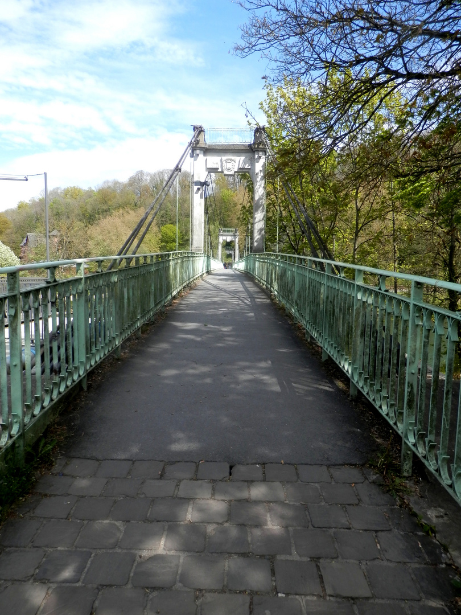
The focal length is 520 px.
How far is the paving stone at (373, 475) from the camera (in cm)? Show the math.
Edges: (361, 469), (383, 483)
Actual span ≈ 14.5 cm
Apparent span = √((383 − 361)² + (483 − 469)²) = 26 px
Depth = focal length × actual span ÷ apparent span = 520 × 14.5 ÷ 26 = 290.0 cm
